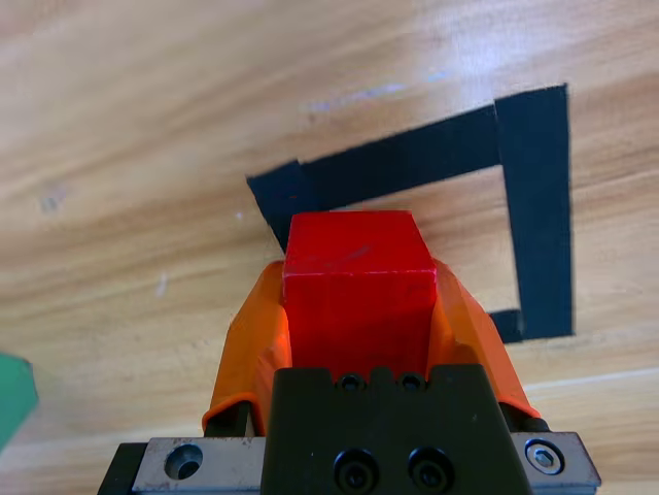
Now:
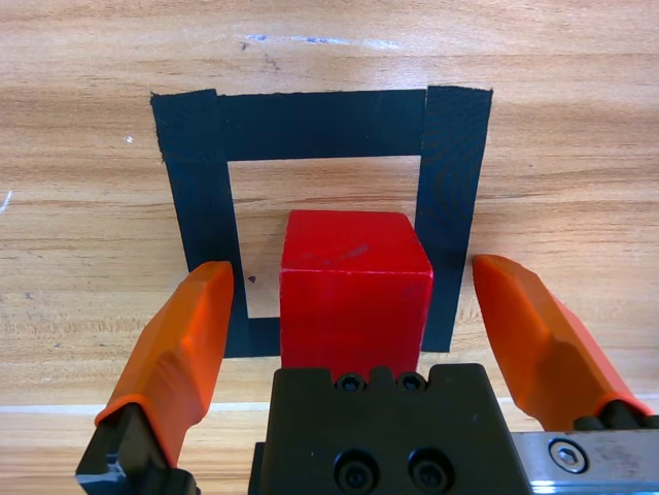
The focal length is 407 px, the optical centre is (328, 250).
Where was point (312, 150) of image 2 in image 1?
[394, 186]
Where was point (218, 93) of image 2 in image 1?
[300, 161]
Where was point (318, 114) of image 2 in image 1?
[392, 155]
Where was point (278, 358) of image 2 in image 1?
hidden
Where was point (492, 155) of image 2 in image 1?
[581, 144]
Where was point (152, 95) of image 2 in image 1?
[247, 177]
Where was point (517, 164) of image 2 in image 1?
[612, 146]
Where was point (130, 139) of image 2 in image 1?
[239, 215]
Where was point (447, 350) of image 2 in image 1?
[570, 333]
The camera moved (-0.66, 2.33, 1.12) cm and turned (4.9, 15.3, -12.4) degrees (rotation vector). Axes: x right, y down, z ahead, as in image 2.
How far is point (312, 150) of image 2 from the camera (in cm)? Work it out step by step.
Match in image 1: (394, 186)
Lens distortion: small
Corrected for the turn = (394, 186) rotated by (-4.9, -15.3, 12.4) degrees = (294, 225)
Disparity in y = 225 - 150 = 75 px
Pixels from centre = 225 - 250 = -25 px
Depth = (focal length · move down - pixels from centre · move ahead) / disparity = (407 · 2.33 - (-25) · 1.12) / 75 = (948.31 - (-28)) / 75 = 976.31 / 75 = 13.0 cm
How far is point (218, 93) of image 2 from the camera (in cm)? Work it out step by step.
Match in image 1: (300, 161)
Lens distortion: small
Corrected for the turn = (300, 161) rotated by (-4.9, -15.3, 12.4) degrees = (205, 177)
Disparity in y = 177 - 93 = 84 px
Pixels from centre = 177 - 250 = -73 px
Depth = (focal length · move down - pixels from centre · move ahead) / disparity = (407 · 2.33 - (-73) · 1.12) / 84 = (948.31 - (-81.76)) / 84 = 1030.07 / 84 = 12.3 cm
